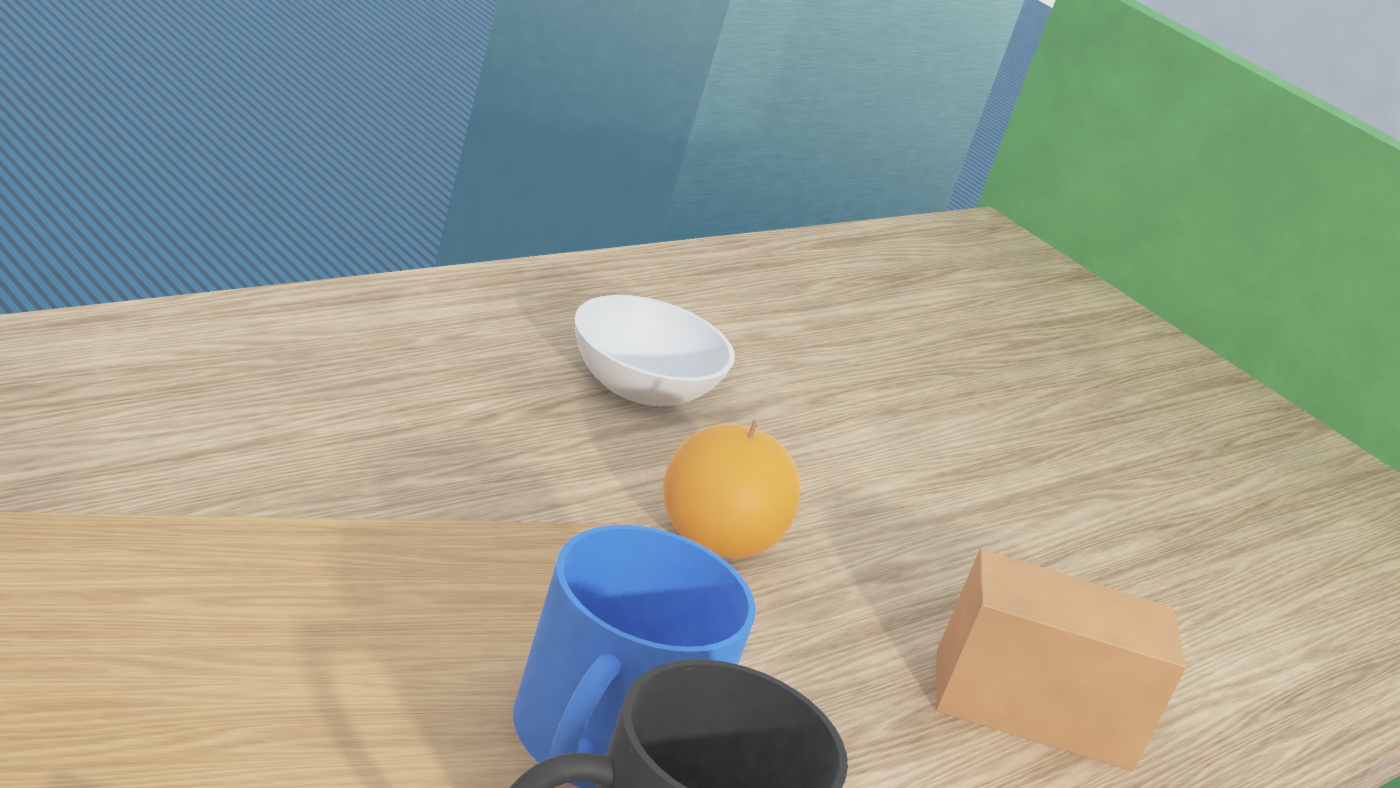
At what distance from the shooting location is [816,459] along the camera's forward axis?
1077 mm

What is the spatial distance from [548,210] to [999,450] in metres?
1.19

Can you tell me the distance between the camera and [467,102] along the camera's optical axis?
3929mm

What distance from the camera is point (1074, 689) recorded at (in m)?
0.89

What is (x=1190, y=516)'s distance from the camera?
3.757 ft

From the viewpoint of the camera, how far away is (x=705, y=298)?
1217 millimetres

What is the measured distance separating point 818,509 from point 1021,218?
529 millimetres

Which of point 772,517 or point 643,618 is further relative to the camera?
point 772,517

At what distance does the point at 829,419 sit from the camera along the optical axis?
1.12 meters

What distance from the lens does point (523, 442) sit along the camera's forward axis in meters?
1.00

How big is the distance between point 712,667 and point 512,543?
0.24m

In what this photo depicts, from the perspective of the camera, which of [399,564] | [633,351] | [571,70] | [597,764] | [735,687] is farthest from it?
[571,70]

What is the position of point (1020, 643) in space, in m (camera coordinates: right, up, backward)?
(0.147, -0.114, -0.878)

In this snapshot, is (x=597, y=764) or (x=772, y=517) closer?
(x=597, y=764)

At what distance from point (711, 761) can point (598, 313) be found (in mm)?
426

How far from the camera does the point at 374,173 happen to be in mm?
3508

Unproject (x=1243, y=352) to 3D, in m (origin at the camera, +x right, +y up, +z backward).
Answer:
(0.385, 0.029, -1.359)
